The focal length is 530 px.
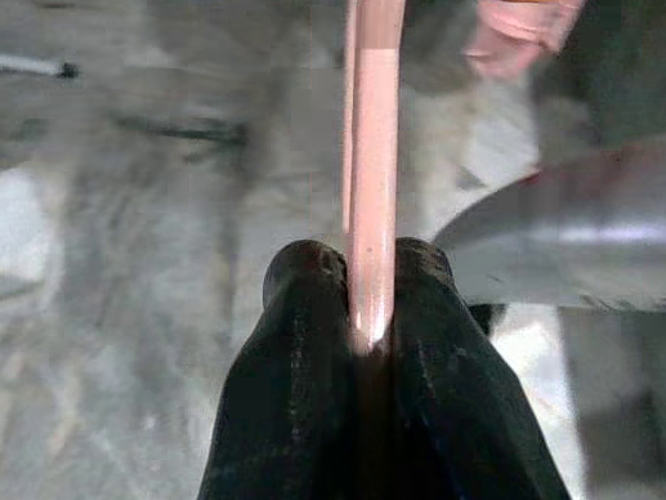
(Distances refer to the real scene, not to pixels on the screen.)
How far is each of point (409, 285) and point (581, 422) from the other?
2.916ft

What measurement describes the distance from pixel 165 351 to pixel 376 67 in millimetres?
767

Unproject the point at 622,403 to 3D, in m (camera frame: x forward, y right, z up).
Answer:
(0.853, 0.460, -0.244)

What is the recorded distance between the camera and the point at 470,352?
64mm

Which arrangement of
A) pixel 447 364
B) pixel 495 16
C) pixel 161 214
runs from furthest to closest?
1. pixel 161 214
2. pixel 495 16
3. pixel 447 364

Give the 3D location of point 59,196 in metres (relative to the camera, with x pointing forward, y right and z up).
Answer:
(0.855, -0.457, 0.090)

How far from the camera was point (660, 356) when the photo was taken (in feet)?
2.72

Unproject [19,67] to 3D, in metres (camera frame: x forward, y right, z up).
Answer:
(0.890, -0.553, 0.322)

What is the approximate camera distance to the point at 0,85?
3.033 ft

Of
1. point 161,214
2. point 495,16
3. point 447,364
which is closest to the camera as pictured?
point 447,364

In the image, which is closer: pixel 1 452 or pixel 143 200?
pixel 1 452

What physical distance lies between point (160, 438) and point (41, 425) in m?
0.17

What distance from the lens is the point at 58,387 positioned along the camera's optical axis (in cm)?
74.0

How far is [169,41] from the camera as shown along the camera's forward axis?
100.6 cm

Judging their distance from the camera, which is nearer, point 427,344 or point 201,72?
point 427,344

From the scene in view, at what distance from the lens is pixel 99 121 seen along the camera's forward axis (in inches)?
36.07

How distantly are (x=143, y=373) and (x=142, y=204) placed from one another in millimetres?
280

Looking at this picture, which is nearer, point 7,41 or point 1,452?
point 1,452

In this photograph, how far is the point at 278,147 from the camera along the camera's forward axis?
0.94 meters

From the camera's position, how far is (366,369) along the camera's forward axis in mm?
71

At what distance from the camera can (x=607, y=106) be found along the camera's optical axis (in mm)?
918

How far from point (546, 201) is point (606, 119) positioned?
695 mm

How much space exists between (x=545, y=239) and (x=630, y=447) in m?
0.66
